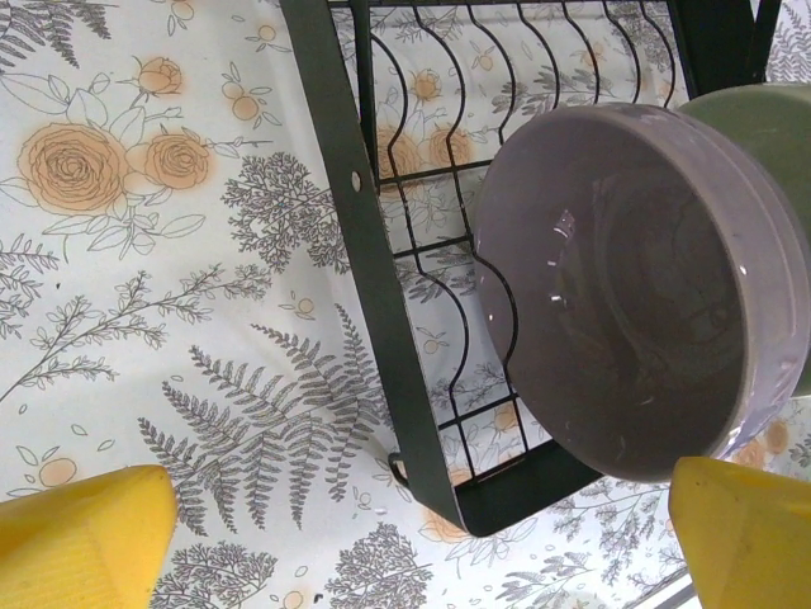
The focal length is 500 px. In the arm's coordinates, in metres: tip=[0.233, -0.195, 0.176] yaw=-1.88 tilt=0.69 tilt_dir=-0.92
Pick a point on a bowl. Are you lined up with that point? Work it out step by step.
Bowl: pixel (646, 301)
Where the gripper would land if lowered straight down: (274, 408)
Gap right in the picture ≈ 0.154 m
Gap up in the picture ≈ 0.048 m
Picture right, in the arm's axes = (cos(yaw), sin(yaw)) = (cos(-1.88), sin(-1.88)) = (-0.304, -0.953)
Picture up, in the arm's axes = (-sin(yaw), cos(yaw)) = (0.953, -0.304)
Move = gap right · picture right + gap up · picture up = 0.154 · (-0.304, -0.953) + 0.048 · (0.953, -0.304) = (-0.001, -0.161) m
New position = tip + move = (0.233, -0.195) + (-0.001, -0.161) = (0.232, -0.356) m
Distance to move = √((-0.001)² + (-0.161)²) = 0.161 m
Lined up (within 0.02 m)? 0.161 ≥ 0.02, so no
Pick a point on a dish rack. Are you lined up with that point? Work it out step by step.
Dish rack: pixel (722, 43)
Where the gripper would land if lowered straight down: (274, 408)
Gap right in the picture ≈ 0.270 m
Gap up in the picture ≈ 0.222 m
Picture right, in the arm's axes = (cos(yaw), sin(yaw)) = (cos(-1.88), sin(-1.88)) = (-0.304, -0.953)
Picture up, in the arm's axes = (-sin(yaw), cos(yaw)) = (0.953, -0.304)
Move = gap right · picture right + gap up · picture up = 0.270 · (-0.304, -0.953) + 0.222 · (0.953, -0.304) = (0.129, -0.325) m
New position = tip + move = (0.233, -0.195) + (0.129, -0.325) = (0.362, -0.520) m
Distance to move = √(0.129² + (-0.325)²) = 0.350 m
Lined up (within 0.02 m)? 0.350 ≥ 0.02, so no
